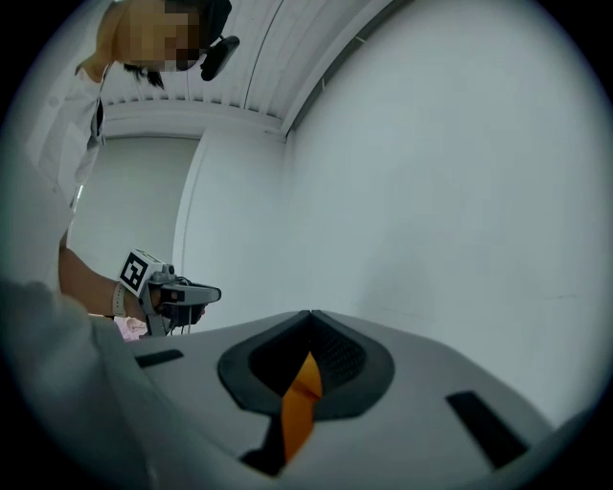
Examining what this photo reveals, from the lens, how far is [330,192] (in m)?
0.849

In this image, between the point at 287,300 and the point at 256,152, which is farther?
the point at 256,152

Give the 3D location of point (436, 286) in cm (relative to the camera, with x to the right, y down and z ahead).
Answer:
(36.2, 12.9, 32.7)

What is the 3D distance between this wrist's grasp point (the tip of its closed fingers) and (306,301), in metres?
0.921

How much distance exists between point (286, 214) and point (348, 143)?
91.6 cm

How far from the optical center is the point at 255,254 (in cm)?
137.8

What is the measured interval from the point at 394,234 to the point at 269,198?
1.370 meters

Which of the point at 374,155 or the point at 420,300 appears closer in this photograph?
the point at 420,300

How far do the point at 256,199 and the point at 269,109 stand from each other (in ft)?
4.216

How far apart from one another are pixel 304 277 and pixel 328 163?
818 millimetres

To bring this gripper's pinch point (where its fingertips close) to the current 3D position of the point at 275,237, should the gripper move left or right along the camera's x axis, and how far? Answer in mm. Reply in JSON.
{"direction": "left", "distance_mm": 355}

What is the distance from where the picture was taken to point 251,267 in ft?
4.404

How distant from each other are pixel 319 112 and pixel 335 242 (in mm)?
1289

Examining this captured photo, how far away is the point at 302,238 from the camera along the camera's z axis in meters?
1.113

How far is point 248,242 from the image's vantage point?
1.366m

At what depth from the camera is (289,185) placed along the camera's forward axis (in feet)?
5.020

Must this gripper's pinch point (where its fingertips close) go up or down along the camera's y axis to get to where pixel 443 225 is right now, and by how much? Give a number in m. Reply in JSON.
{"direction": "up", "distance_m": 0.100}

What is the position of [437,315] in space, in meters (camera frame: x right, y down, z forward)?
(0.364, 0.211, 0.307)

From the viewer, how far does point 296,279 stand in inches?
44.35

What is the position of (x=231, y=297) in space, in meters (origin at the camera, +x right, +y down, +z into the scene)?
(-0.740, 0.524, 1.218)

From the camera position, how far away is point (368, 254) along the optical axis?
0.572 m

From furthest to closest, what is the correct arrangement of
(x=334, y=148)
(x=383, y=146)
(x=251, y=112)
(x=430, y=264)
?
(x=251, y=112)
(x=334, y=148)
(x=383, y=146)
(x=430, y=264)

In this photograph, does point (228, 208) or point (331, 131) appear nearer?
point (331, 131)

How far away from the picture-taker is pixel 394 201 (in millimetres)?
482

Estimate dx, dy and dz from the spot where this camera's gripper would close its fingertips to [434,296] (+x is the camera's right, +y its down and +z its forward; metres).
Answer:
(0.366, 0.105, 0.220)

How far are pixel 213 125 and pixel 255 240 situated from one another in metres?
1.601

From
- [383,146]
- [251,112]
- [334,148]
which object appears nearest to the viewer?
[383,146]
